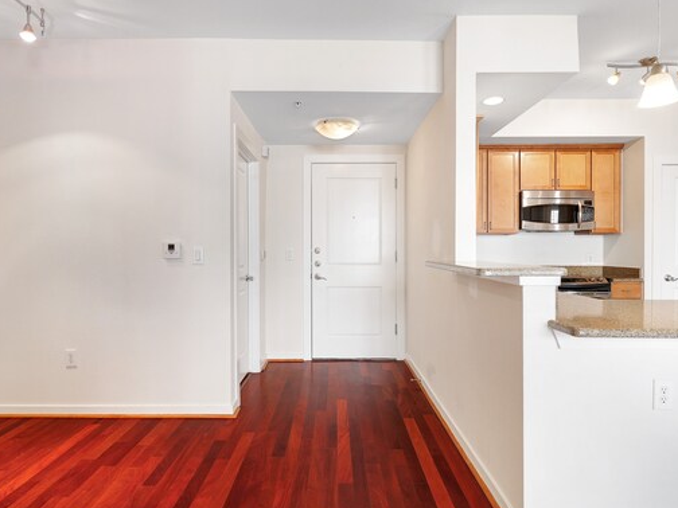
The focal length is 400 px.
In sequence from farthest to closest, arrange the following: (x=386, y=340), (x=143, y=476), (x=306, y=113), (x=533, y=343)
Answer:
1. (x=386, y=340)
2. (x=306, y=113)
3. (x=143, y=476)
4. (x=533, y=343)

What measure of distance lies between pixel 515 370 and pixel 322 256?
2635 millimetres

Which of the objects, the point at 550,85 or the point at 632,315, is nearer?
the point at 632,315

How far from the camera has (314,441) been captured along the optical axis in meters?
2.42

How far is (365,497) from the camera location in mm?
1879

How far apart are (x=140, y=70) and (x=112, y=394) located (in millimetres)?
2224

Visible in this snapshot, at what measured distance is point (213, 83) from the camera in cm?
270

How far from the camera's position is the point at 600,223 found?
4042 mm

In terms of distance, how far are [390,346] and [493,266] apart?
8.41 ft

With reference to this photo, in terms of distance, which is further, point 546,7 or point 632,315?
point 546,7

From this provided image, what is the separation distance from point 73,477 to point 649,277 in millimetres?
4692

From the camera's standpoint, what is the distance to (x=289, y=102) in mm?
2908

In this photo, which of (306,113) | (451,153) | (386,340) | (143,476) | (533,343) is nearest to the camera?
(533,343)

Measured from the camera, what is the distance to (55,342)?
8.90 feet

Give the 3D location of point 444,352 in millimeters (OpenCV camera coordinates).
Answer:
(705, 662, 2723)

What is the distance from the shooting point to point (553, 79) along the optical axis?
258 cm

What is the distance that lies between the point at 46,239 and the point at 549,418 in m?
3.11

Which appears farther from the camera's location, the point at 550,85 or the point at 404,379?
the point at 404,379

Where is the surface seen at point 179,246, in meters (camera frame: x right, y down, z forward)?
(-1.08, -0.05, 2.70)

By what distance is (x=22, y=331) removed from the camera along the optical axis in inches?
106

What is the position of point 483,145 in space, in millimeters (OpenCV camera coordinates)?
(1438, -1079, 4044)

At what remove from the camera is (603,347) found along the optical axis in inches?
61.2

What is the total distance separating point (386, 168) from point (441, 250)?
5.17 ft
